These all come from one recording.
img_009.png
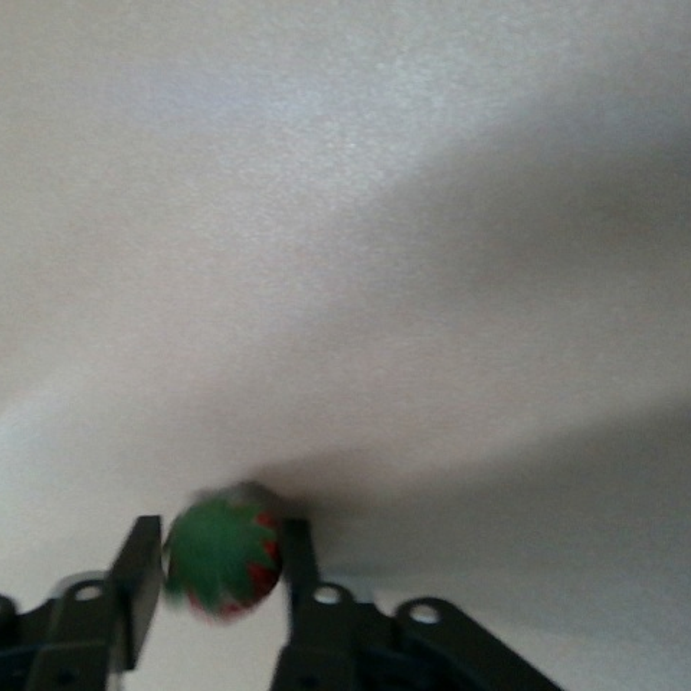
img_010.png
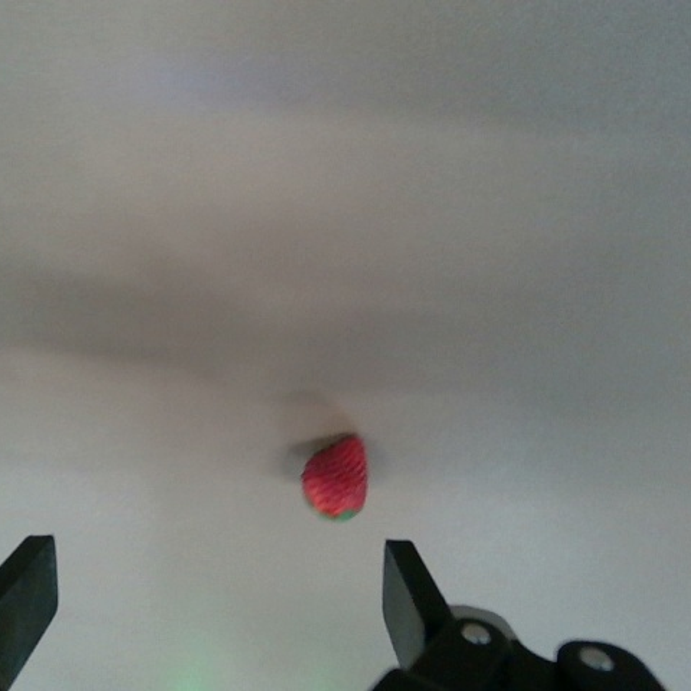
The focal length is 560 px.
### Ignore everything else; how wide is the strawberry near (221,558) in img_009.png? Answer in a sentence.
Edge to edge, the strawberry near (221,558) in img_009.png spans 2.9 centimetres.

